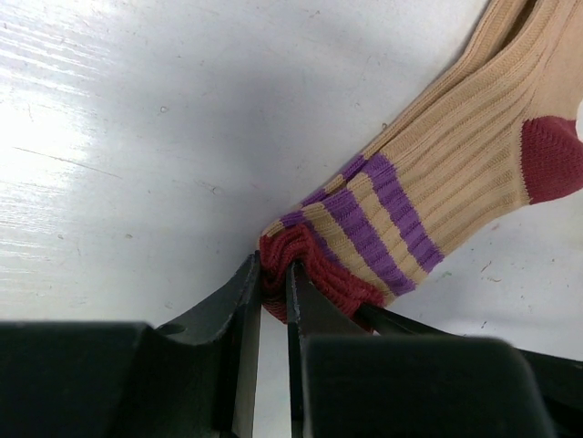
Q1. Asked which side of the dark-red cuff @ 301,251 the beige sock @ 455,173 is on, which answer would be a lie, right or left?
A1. left

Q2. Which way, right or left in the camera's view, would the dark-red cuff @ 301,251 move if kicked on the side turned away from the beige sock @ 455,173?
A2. right

